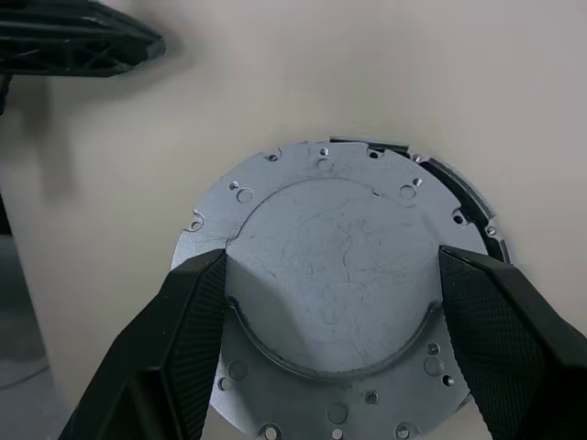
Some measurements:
pixel (x=137, y=24) further from lens than pixel (x=499, y=236)
Reply YES or NO. -> YES
what is distance of pixel (x=304, y=295) to the camera -> around 3.6 in
Please compute the straight-line distance between pixel (x=414, y=385) and pixel (x=279, y=285). -> around 1.6 in
Which object has the greater depth, pixel (x=414, y=385) or pixel (x=385, y=154)? -> pixel (x=385, y=154)
Work out how far pixel (x=297, y=299) is from the camera's viewpoint. -> around 3.6 in
what is distance of pixel (x=279, y=285) to the camera -> around 3.6 in
